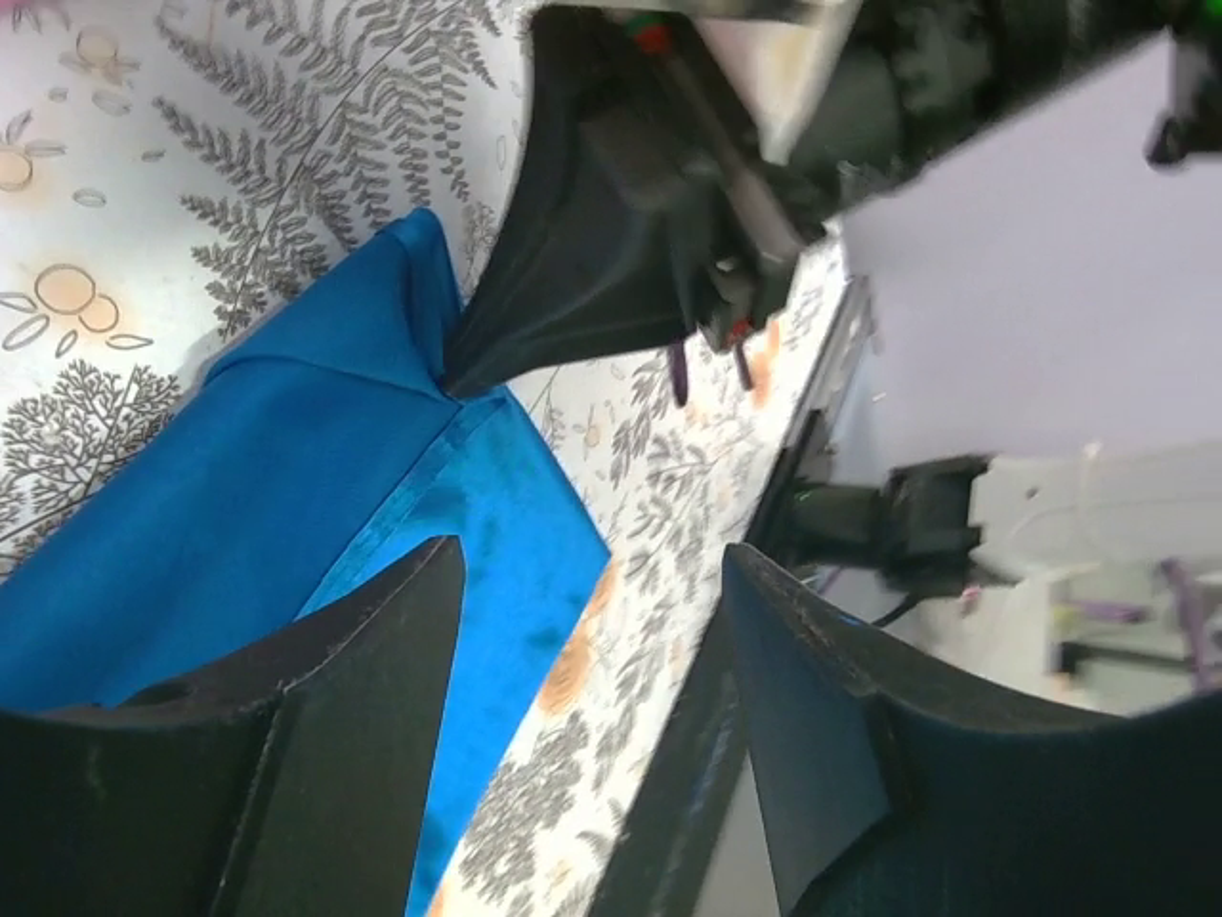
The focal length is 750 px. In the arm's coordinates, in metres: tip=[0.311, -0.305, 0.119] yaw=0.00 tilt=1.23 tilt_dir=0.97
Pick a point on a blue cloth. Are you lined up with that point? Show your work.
Blue cloth: pixel (319, 457)
Spot straight below the gripper: (306, 534)
Offset right in the picture ≈ 0.003 m
Offset up in the picture ≈ 0.020 m
Picture right, in the arm's axes = (cos(yaw), sin(yaw)) = (cos(0.00), sin(0.00)) = (1.000, 0.000)
Picture up, in the arm's axes = (-sin(yaw), cos(yaw)) = (0.000, 1.000)
Move = offset right · picture right + offset up · picture up = 0.003 · (1.000, 0.000) + 0.020 · (0.000, 1.000) = (0.003, 0.020) m
Target = tip + move = (0.311, -0.305) + (0.003, 0.020) = (0.314, -0.285) m
Distance to move = √(0.003² + 0.020²) = 0.02022 m
Lined up (within 0.02 m)? 0.02022 ≥ 0.02, so no
